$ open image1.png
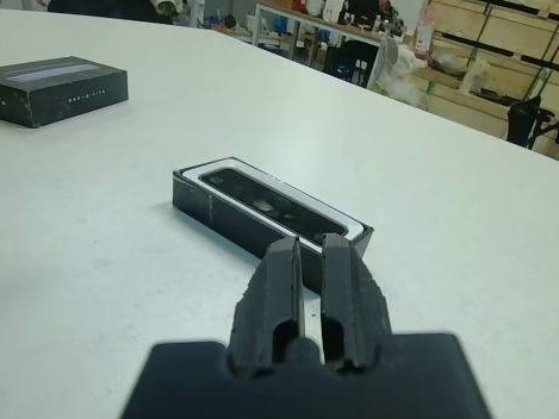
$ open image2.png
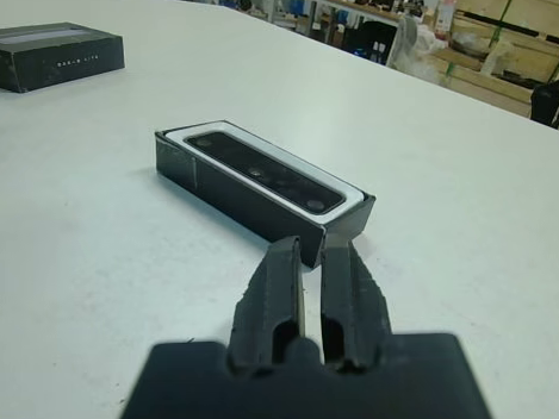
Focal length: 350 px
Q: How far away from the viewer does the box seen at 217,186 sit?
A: 0.17 m.
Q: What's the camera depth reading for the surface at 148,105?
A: 0.28 m.
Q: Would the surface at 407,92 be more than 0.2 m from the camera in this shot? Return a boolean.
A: True
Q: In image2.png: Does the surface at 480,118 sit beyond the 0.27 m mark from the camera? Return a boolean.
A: True
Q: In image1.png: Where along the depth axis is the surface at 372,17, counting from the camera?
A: 3.74 m.
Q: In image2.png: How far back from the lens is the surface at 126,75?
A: 0.34 m.
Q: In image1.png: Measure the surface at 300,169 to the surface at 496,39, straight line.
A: 3.36 m.
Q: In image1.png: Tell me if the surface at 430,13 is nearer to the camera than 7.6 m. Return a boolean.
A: True
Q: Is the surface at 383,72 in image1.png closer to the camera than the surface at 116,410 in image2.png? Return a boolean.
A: False
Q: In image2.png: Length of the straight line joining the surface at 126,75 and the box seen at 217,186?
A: 0.22 m.
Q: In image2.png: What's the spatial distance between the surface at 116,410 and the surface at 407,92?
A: 0.55 m.
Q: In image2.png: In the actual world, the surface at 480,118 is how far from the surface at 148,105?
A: 0.43 m.
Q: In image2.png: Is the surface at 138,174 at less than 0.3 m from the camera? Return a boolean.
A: True
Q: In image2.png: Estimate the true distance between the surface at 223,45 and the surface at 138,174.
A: 0.40 m.
